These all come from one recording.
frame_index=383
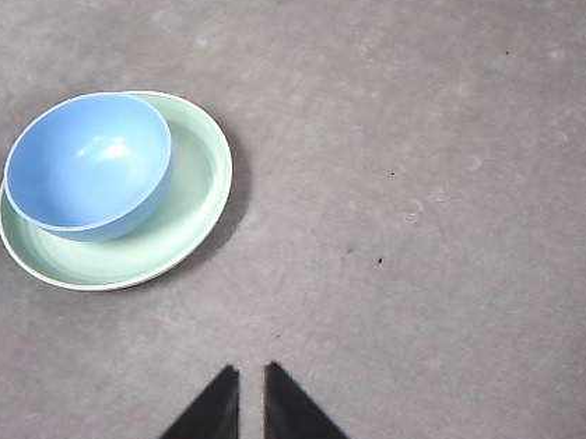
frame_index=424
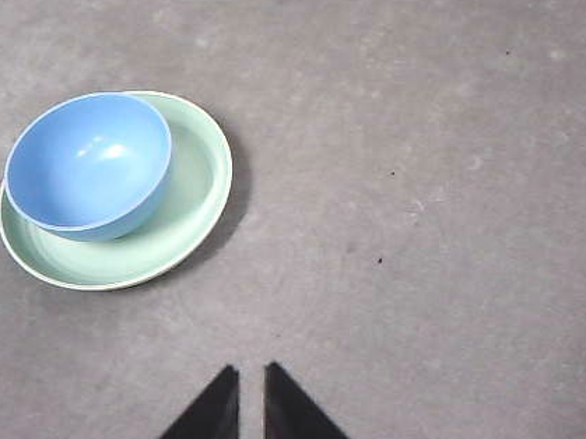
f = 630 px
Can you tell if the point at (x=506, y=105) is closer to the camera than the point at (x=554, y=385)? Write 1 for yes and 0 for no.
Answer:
0
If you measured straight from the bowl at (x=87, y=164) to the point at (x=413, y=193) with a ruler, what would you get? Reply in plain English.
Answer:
I get 27.5 centimetres.
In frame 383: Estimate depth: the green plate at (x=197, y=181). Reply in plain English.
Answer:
Roughly 52.5 centimetres.
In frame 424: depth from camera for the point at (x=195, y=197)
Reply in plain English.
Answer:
Somewhere near 51.8 centimetres.
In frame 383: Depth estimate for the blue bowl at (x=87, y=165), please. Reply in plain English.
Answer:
Maybe 53.3 centimetres.
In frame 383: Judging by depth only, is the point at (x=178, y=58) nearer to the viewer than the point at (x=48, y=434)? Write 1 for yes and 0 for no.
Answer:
0
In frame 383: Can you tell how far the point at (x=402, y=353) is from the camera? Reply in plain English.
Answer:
Depth: 44.7 centimetres.
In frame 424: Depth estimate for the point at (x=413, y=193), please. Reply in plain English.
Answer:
Looks like 51.6 centimetres.
